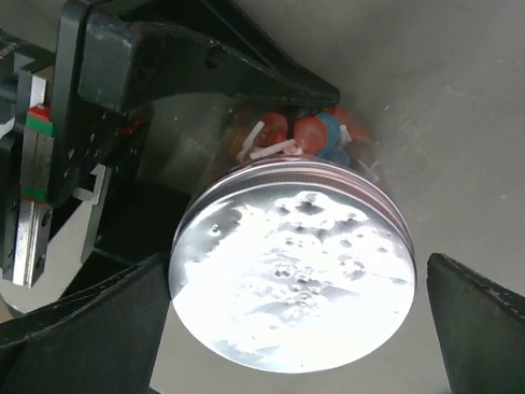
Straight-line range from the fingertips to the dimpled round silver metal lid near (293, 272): 11 mm.
